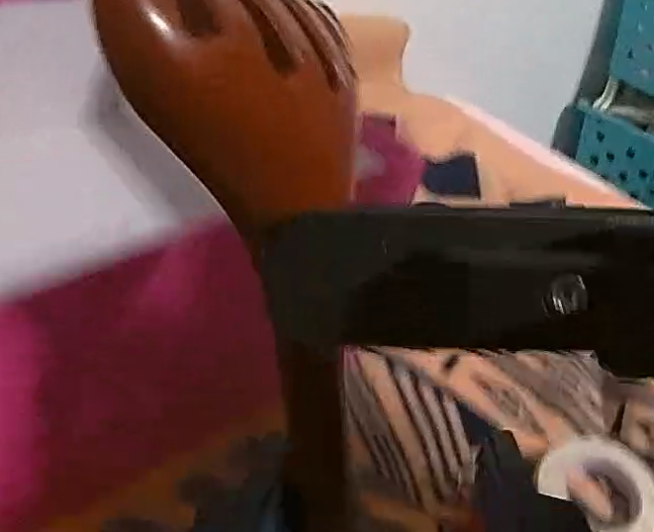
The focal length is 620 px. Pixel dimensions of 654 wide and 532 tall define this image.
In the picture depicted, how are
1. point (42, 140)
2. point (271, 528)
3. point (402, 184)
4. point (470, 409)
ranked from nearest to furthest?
1. point (271, 528)
2. point (402, 184)
3. point (470, 409)
4. point (42, 140)

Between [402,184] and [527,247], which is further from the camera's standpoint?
[402,184]

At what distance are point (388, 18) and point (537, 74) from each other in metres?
0.343

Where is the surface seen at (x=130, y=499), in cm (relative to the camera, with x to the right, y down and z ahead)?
(-7.1, 8.2, 20.4)

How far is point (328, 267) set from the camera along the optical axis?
73 millimetres

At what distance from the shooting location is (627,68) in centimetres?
80.0

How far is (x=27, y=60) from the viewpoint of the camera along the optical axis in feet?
1.036

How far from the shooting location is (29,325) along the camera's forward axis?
0.432 ft

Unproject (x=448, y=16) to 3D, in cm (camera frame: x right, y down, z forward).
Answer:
(11.8, -25.4, 58.9)

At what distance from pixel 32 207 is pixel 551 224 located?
304mm

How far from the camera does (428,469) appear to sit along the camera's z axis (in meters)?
0.236

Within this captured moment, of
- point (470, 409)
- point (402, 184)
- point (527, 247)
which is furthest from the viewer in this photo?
point (470, 409)

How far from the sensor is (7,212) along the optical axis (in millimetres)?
298

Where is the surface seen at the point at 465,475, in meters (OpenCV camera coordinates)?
(0.055, 0.084, 0.235)

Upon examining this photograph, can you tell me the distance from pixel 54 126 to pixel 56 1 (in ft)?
0.268

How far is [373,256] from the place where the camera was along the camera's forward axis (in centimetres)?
7.1

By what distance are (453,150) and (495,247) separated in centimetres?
40.6

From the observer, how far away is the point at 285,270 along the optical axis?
0.246 feet

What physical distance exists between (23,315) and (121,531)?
4.05 inches

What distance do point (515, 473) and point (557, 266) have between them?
48 millimetres

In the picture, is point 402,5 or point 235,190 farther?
point 402,5

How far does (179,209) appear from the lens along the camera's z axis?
32.8cm

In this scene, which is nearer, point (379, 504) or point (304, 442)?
point (304, 442)
